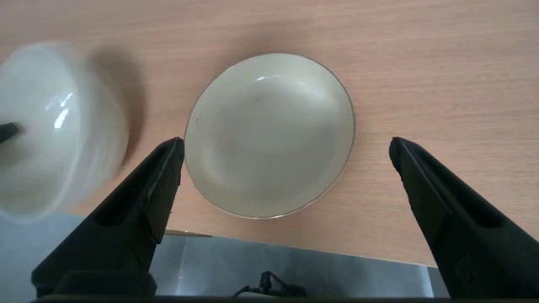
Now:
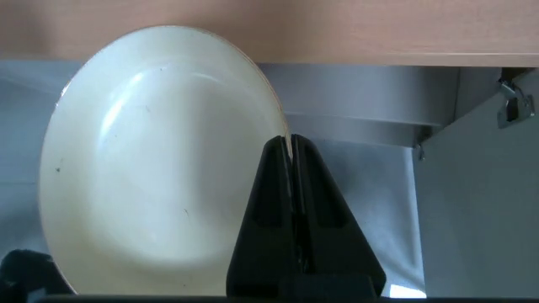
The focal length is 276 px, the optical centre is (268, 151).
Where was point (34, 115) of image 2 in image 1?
[38, 227]
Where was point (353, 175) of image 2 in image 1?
[364, 269]
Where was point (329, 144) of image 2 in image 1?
hidden
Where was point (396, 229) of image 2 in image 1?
out of view
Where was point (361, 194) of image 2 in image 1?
[375, 290]
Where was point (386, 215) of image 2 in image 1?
out of view
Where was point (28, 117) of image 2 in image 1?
[31, 230]
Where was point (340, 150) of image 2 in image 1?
hidden
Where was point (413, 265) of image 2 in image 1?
out of view
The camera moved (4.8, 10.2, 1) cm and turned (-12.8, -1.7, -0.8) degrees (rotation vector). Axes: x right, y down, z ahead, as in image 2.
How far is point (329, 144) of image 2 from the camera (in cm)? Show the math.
Match in image 1: hidden, so can't triangulate
Depth by eye ≈ 98.1 cm
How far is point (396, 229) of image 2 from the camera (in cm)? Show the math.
Match in image 1: out of view, so can't triangulate
Depth by eye ≈ 88.4 cm
